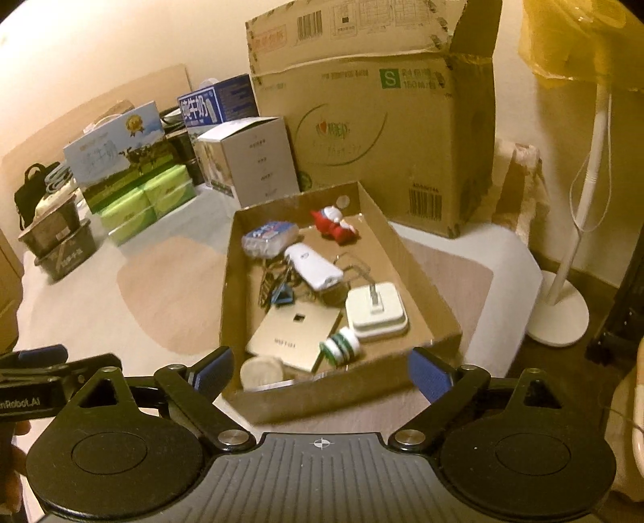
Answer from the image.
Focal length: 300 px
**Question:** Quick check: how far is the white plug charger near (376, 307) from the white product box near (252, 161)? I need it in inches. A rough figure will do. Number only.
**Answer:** 14

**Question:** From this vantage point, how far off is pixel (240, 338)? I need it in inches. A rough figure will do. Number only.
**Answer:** 13

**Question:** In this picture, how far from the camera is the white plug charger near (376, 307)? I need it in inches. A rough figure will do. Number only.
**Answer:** 12

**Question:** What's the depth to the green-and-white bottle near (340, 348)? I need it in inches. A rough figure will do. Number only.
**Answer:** 11

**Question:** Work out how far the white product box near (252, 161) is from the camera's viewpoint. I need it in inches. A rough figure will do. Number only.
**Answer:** 19

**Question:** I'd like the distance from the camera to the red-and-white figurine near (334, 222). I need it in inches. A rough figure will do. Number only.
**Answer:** 17

